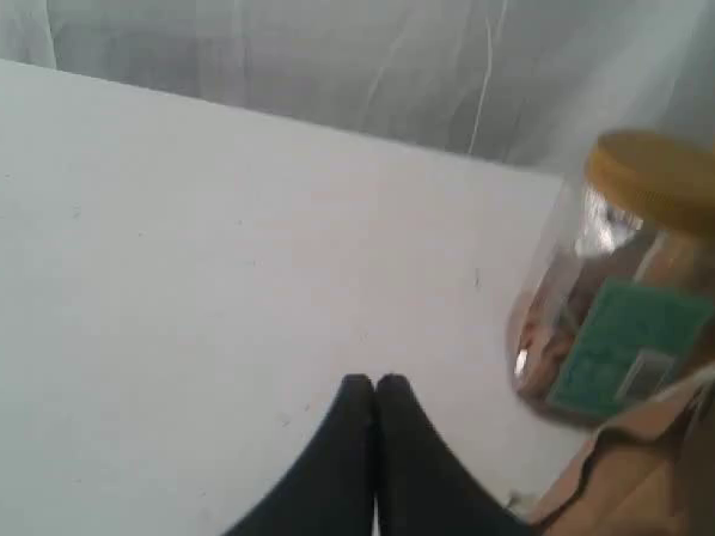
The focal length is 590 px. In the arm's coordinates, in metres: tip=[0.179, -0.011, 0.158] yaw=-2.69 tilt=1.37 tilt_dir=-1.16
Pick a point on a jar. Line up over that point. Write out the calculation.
Jar: pixel (631, 275)
Going straight down, the gripper lands: below the image
Offset right in the image ≈ 0.158 m
Offset up in the image ≈ 0.183 m
Image right, in the arm's axes = (cos(yaw), sin(yaw)) = (cos(-2.69), sin(-2.69)) = (-0.900, -0.436)
Image up, in the arm's axes = (-sin(yaw), cos(yaw)) = (0.436, -0.900)
Move = offset right · image right + offset up · image up = 0.158 · (-0.900, -0.436) + 0.183 · (0.436, -0.900) = (-0.062, -0.234) m
Goal = tip + move = (0.179, -0.011) + (-0.062, -0.234) = (0.117, -0.245) m
Length of the move = √((-0.062)² + (-0.234)²) = 0.242 m
Lined up before the move (within 0.02 m)? 0.242 ≥ 0.02, so no
